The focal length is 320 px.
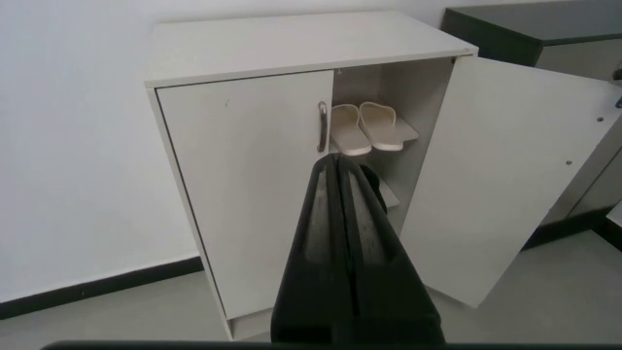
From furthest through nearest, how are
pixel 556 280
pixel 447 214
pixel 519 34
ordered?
pixel 556 280, pixel 447 214, pixel 519 34

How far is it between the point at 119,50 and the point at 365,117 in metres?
0.51

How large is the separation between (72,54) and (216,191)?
1.250 feet

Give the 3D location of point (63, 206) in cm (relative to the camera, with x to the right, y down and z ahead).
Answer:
(-59.3, 6.7, 76.4)

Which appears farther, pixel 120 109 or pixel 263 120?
pixel 120 109

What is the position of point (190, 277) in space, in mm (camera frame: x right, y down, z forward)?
(-391, 323, 1040)

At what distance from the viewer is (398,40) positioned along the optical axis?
51.9 centimetres

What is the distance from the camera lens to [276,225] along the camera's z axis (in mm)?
626

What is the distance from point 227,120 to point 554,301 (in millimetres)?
1323

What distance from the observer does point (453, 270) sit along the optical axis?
32.65 inches

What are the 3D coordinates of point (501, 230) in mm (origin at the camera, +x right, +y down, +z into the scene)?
(420, 114, 692)

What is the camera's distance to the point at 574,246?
1.29 metres

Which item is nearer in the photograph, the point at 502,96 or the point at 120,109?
the point at 502,96

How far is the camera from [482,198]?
0.66m

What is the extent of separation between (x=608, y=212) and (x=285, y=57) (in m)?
1.61

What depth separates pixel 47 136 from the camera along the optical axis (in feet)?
2.14

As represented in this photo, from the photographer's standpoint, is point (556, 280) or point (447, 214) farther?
point (556, 280)

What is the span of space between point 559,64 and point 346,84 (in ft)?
1.43

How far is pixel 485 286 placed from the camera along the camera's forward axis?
80.9 cm

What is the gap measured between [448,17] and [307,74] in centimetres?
51.5

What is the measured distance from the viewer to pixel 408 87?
27.87 inches

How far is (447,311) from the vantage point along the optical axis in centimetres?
106.2

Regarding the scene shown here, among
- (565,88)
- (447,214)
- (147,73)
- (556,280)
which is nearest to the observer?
(147,73)
